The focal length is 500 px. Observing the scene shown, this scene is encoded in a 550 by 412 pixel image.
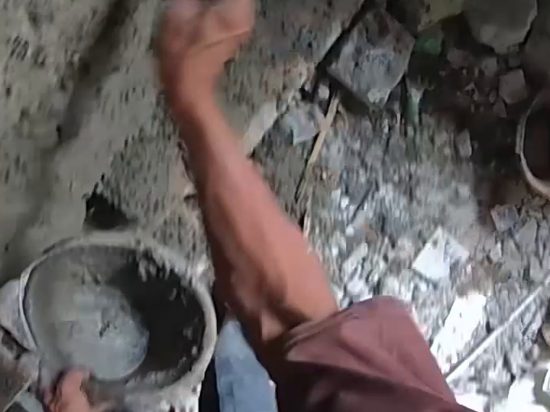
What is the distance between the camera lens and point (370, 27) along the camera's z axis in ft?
3.68

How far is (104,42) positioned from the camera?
1.498 feet

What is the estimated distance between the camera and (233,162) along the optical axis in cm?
39.9

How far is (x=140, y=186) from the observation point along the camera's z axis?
1050 mm

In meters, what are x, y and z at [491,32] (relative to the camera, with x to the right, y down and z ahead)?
(0.591, -0.426, 1.171)

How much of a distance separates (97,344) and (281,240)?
1.610ft

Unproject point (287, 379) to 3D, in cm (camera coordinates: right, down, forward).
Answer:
(1.3, 12.4, 34.4)

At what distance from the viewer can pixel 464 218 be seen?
131.8cm

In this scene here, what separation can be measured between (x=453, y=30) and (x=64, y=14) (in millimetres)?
1148

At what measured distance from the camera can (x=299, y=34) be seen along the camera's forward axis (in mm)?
1033

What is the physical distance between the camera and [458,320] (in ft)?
4.47

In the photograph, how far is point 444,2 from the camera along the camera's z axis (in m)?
1.11

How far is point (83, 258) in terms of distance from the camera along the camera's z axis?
686 millimetres

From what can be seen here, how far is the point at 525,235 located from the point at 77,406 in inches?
49.94

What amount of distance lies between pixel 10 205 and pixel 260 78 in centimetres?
64.7

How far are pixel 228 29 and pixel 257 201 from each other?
140 mm

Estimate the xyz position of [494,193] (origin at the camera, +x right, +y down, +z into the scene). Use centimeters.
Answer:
(61.9, -1.7, 130.1)
